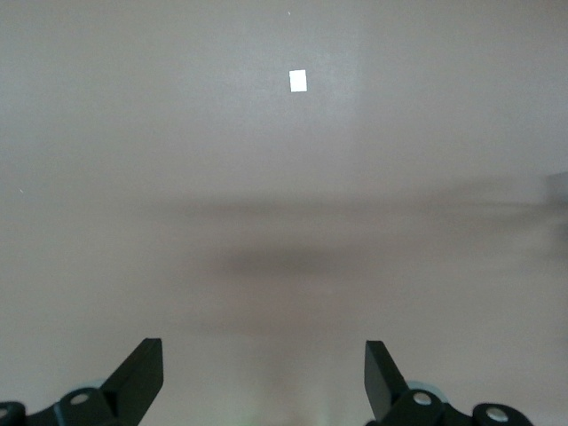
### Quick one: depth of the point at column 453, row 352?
63.8 cm

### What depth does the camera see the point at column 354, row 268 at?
59.3 cm

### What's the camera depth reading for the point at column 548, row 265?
59.4 cm

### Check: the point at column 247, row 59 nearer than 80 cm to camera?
yes

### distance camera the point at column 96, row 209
56.3 cm

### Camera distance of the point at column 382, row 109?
52.6 cm

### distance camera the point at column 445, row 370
64.8 cm

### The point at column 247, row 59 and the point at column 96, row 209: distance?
34.1 cm

